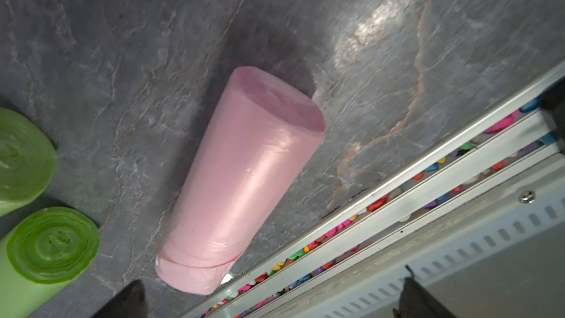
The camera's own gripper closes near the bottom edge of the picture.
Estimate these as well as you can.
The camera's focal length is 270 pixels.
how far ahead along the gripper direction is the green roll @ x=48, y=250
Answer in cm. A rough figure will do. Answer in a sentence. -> Measured along the approach axis, the fingertips are short of the green roll @ x=48, y=250 by 6 centimetres.
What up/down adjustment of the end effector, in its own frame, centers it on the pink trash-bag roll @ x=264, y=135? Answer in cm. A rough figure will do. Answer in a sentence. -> The gripper's vertical error to the pink trash-bag roll @ x=264, y=135, expressed in its own frame, is 4 centimetres up.
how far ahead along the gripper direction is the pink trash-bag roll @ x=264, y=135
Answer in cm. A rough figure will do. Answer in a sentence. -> Measured along the approach axis, the fingertips are short of the pink trash-bag roll @ x=264, y=135 by 4 centimetres.
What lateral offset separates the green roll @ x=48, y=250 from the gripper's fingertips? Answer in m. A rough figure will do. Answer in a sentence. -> The lateral move that lines the hand up with the green roll @ x=48, y=250 is 0.14 metres to the left.
